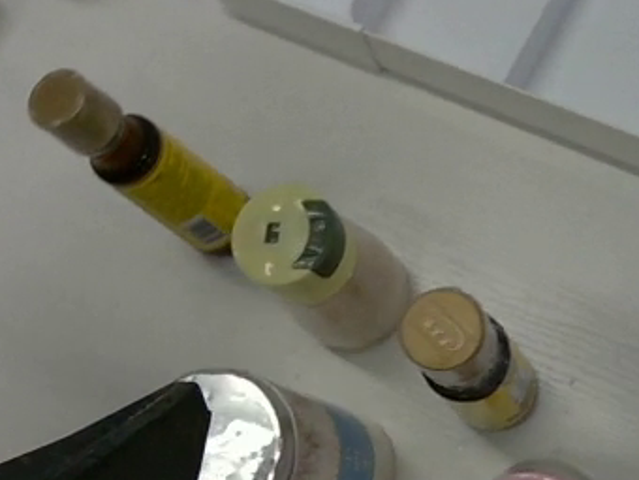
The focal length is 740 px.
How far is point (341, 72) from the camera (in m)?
0.456
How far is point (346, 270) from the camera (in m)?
0.330
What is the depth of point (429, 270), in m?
0.410
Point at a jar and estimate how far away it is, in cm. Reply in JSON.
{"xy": [297, 247], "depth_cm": 31.3}
